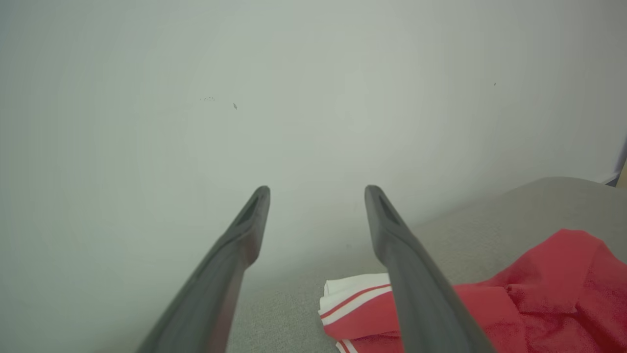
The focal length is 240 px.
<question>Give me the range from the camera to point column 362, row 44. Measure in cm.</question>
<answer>approx. 39.6 cm</answer>
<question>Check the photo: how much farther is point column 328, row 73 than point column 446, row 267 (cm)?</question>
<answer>approx. 6.2 cm</answer>
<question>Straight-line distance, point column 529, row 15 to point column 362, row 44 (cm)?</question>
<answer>approx. 43.1 cm</answer>
